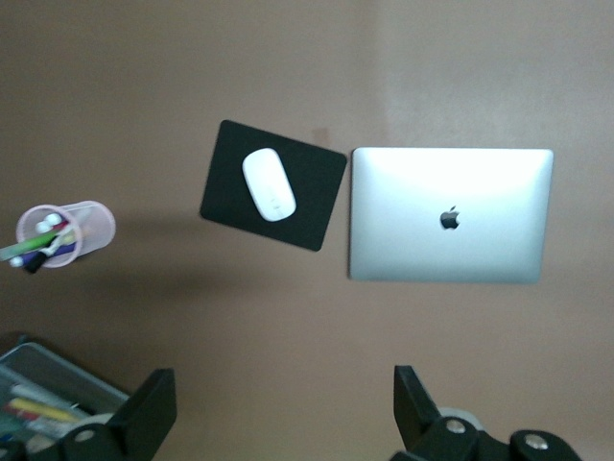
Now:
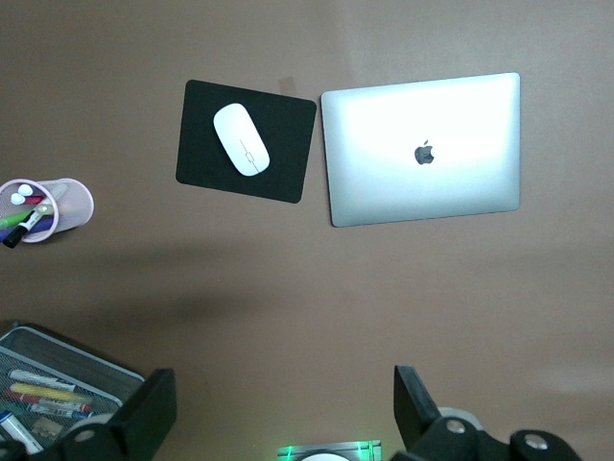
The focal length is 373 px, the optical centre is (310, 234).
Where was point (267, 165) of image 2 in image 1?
[291, 212]
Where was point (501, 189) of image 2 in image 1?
[522, 262]
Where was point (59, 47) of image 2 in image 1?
[100, 74]
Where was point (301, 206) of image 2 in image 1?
[320, 255]
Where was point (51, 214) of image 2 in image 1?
[73, 242]
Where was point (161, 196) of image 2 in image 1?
[182, 229]
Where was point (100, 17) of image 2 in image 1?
[144, 50]
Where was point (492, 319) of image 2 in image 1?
[498, 387]
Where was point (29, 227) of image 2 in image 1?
[51, 252]
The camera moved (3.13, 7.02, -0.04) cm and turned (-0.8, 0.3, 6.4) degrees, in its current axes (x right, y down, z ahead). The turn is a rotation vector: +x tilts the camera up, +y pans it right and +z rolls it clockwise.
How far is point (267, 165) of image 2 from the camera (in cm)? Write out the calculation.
Match in image 1: (291, 212)
Lens distortion: small
Without the rotation = (291, 212) rotated by (0.8, -0.3, -6.4) degrees = (286, 209)
Parallax in y = 209 - 165 = 44 px
Pixels from centre = 209 - 234 = -25 px
Depth = (focal length · move down - pixels from centre · move ahead) / parallax = (373 · 7.02 - (-25) · (-0.04)) / 44 = (2618.46 - 1) / 44 = 2617.46 / 44 = 59.5 cm
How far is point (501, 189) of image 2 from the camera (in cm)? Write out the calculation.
Match in image 1: (522, 262)
Lens distortion: small
Without the rotation = (522, 262) rotated by (0.8, -0.3, -6.4) degrees = (521, 233)
Parallax in y = 233 - 189 = 44 px
Pixels from centre = 233 - 234 = -1 px
Depth = (focal length · move down - pixels from centre · move ahead) / parallax = (373 · 7.02 - (-1) · (-0.04)) / 44 = (2618.46 - 0.04) / 44 = 2618.42 / 44 = 59.5 cm
